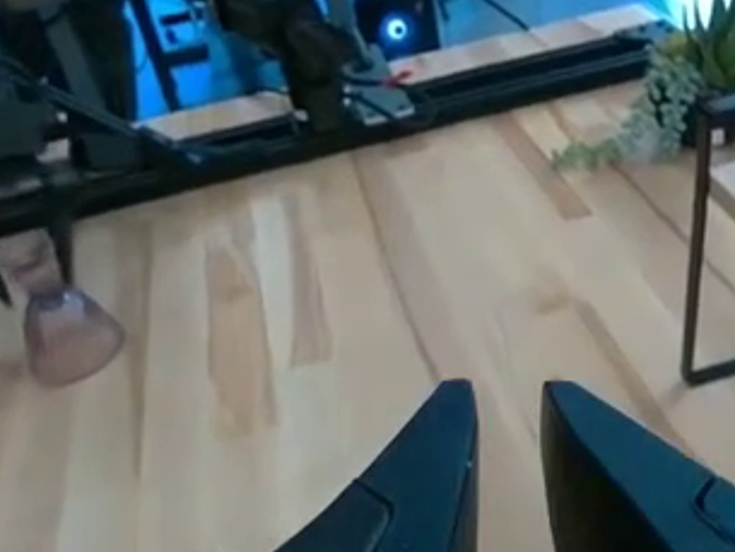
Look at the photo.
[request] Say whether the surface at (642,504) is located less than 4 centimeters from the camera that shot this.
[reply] no
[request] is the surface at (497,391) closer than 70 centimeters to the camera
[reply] yes
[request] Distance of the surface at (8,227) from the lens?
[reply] 57.6 centimeters
